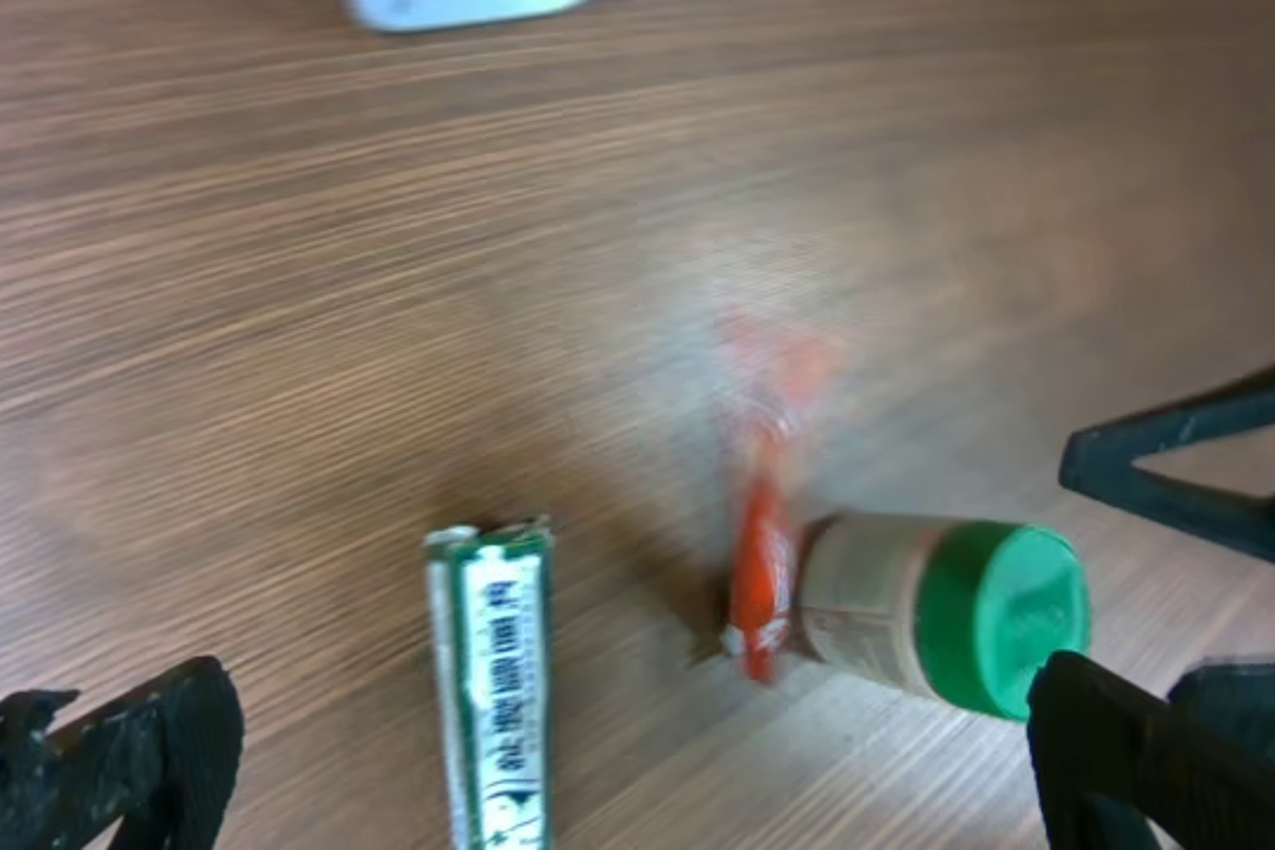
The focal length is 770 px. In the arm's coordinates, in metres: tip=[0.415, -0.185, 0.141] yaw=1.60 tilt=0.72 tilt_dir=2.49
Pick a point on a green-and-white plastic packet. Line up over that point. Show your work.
Green-and-white plastic packet: at (487, 567)
Spot straight below the gripper: (388, 571)
Offset right in the picture ≈ 0.021 m
Offset up in the picture ≈ 0.002 m
Picture right, in the arm's axes = (cos(yaw), sin(yaw)) = (cos(1.60), sin(1.60)) = (-0.029, 1.000)
Picture up, in the arm's axes = (-sin(yaw), cos(yaw)) = (-1.000, -0.029)
Move = offset right × picture right + offset up × picture up = 0.021 × (-0.029, 1.000) + 0.002 × (-1.000, -0.029) = (-0.003, 0.021) m
New position = tip + move = (0.415, -0.185) + (-0.003, 0.021) = (0.412, -0.164) m
Length of the move = √((-0.003)² + 0.021²) = 0.021 m
Lined up before moving (within 0.02 m)? 0.021 ≥ 0.02, so no
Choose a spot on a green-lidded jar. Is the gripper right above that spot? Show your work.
Green-lidded jar: at (945, 600)
Spot straight below the gripper: (388, 571)
Offset right in the picture ≈ 0.164 m
Offset up in the picture ≈ -0.011 m
Picture right, in the arm's axes = (cos(yaw), sin(yaw)) = (cos(1.60), sin(1.60)) = (-0.029, 1.000)
Picture up, in the arm's axes = (-sin(yaw), cos(yaw)) = (-1.000, -0.029)
Move = offset right × picture right + offset up × picture up = 0.164 × (-0.029, 1.000) + (-0.011) × (-1.000, -0.029) = (0.006, 0.164) m
New position = tip + move = (0.415, -0.185) + (0.006, 0.164) = (0.421, -0.021) m
Length of the move = √(0.006² + 0.164²) = 0.164 m
Lined up (within 0.02 m)? 0.164 ≥ 0.02, so no
